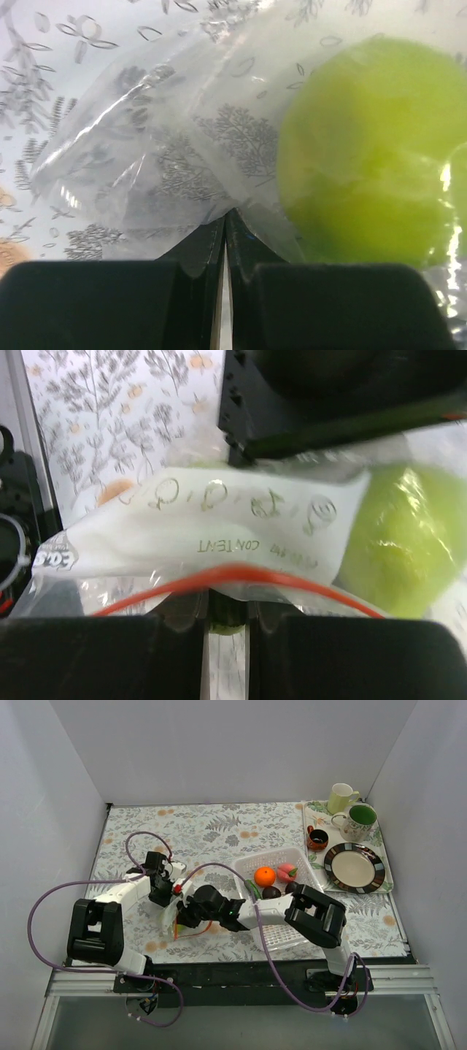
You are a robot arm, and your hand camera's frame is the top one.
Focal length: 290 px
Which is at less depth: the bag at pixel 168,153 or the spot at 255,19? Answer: the spot at 255,19
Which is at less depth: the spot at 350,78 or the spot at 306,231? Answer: the spot at 350,78
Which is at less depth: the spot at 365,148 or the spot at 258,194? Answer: the spot at 365,148
